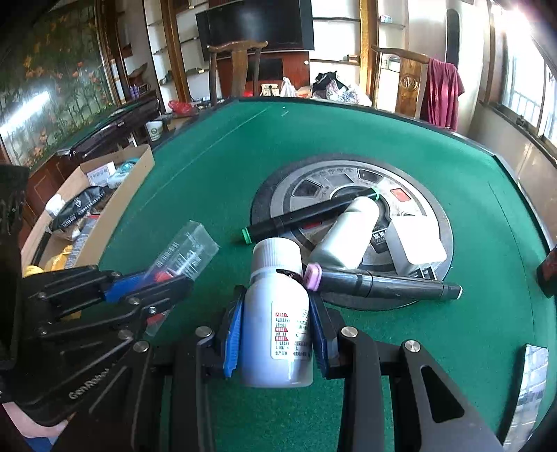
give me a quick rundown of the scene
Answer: A black gripper is over a table in a room, with a white bottle at its fingertips. Markers, another white bottle and a white block-like item are on or around a round patterned disc, and an open cardboard box of odds and ends is off to the left. Wooden chairs and large windows are in the background.
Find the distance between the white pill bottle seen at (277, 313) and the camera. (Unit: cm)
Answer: Around 9.2 cm.
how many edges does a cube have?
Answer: A cube has 12 edges.
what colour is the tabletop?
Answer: Green
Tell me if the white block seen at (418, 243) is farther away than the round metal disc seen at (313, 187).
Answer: Nope
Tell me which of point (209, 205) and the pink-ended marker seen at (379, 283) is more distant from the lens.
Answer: point (209, 205)
